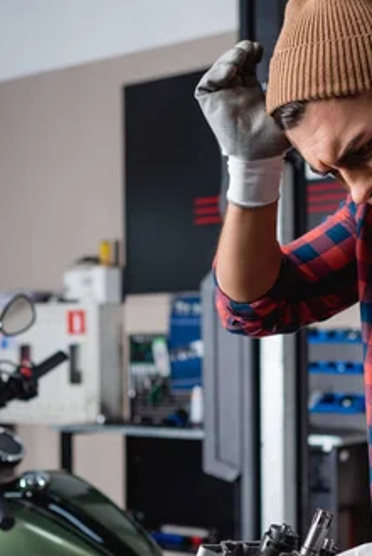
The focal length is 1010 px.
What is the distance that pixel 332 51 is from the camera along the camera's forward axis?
40.8 inches

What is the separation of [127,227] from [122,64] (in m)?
0.77

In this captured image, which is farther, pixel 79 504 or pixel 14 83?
pixel 14 83

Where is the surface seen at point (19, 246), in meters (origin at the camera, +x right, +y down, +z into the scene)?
(-0.83, -0.16, 5.09)

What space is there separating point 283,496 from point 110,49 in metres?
2.68

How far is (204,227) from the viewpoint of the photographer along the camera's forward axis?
4.37 m

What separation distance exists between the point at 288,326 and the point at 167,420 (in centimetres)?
258

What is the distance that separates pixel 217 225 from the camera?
169 inches

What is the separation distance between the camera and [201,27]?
4.47m

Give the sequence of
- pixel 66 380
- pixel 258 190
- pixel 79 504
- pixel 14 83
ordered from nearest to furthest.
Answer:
1. pixel 258 190
2. pixel 79 504
3. pixel 66 380
4. pixel 14 83

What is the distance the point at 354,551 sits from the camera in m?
0.94

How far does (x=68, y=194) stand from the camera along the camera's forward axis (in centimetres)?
489

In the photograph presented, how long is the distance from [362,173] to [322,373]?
2622 mm

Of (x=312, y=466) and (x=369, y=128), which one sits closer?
(x=369, y=128)

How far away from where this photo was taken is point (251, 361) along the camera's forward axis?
2.84 metres

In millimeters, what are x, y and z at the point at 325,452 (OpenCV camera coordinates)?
(437, 547, 3107)

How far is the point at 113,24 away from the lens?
478cm

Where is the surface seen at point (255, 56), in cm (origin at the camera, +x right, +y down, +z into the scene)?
(8, -27, 124)

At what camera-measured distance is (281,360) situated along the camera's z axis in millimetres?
2781

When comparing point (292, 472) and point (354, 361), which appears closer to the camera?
point (292, 472)

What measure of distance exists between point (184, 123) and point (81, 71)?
735 millimetres

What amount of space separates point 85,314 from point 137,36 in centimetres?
133

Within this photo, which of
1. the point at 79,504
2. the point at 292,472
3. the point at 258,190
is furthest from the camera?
the point at 292,472
